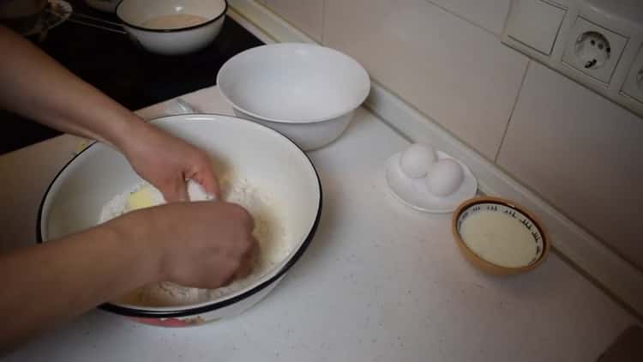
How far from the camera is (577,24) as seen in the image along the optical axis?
57cm

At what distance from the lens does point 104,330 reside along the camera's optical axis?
59 cm

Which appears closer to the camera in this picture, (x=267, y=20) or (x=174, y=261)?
(x=174, y=261)

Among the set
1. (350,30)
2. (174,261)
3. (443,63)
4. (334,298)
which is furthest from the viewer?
(350,30)

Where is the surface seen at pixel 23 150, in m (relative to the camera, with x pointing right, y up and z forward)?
(-0.47, 0.05, 0.80)

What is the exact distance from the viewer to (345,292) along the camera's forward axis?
2.10ft

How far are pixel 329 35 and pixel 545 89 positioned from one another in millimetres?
459

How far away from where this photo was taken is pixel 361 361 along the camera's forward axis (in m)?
0.57

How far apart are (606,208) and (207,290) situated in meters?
0.49

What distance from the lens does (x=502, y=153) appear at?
28.7 inches

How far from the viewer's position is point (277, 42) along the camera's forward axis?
1.12 m

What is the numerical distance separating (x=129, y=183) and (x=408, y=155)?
1.40 ft

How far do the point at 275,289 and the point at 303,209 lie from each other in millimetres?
115

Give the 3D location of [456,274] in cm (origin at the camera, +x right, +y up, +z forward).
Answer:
(18, -12, 66)

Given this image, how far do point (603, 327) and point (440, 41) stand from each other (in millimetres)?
434

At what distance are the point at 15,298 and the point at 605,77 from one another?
62 centimetres

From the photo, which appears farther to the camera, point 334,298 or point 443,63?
point 443,63

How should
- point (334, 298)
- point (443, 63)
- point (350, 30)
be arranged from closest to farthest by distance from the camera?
point (334, 298)
point (443, 63)
point (350, 30)

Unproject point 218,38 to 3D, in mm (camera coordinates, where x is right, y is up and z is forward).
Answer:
(-227, 314, 1114)

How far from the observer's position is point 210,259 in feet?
1.77

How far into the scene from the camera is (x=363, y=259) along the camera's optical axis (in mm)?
678

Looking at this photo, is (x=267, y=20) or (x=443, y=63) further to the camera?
(x=267, y=20)

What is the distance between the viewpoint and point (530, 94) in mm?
646
